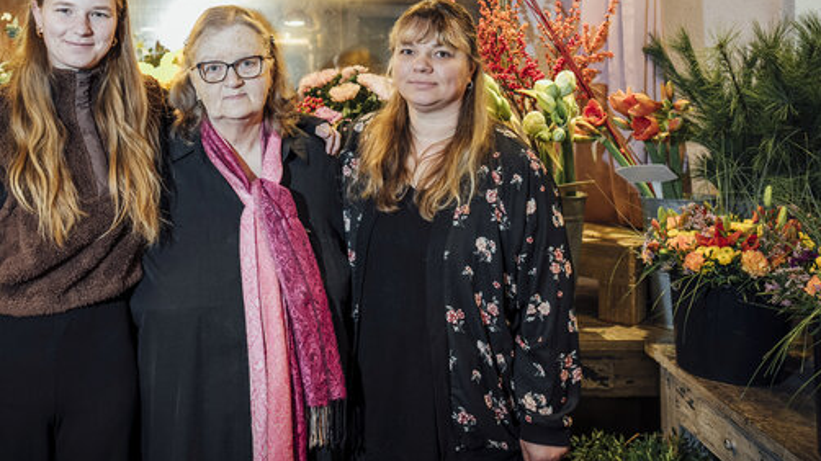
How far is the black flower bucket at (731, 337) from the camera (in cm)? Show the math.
Edges: (674, 328), (789, 328)
Actual span ≈ 24.2 cm
Span in pixels = 789 − 674 = 115 px
Focal length ≈ 830 px
Depth = focal length × actual span ÷ span in pixels = 830 × 24.2 ÷ 115 = 174.7 cm
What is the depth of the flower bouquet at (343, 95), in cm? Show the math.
Edges: (297, 100), (390, 90)
Actual span ≈ 24.3 cm
Span in pixels = √((390 − 297)² + (100 − 90)²) = 94 px
Depth = focal length × actual span ÷ span in pixels = 830 × 24.3 ÷ 94 = 214.6 cm
